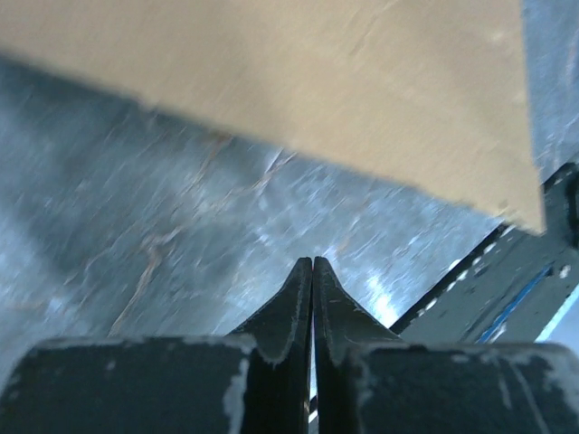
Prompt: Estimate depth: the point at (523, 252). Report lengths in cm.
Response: 28.5 centimeters

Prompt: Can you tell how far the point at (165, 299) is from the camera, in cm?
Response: 15.0 centimeters

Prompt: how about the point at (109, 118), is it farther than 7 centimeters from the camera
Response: Yes

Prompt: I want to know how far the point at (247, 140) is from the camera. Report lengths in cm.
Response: 15.9 centimeters

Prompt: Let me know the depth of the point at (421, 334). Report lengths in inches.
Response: 9.2 inches

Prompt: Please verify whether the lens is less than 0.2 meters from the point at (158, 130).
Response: Yes

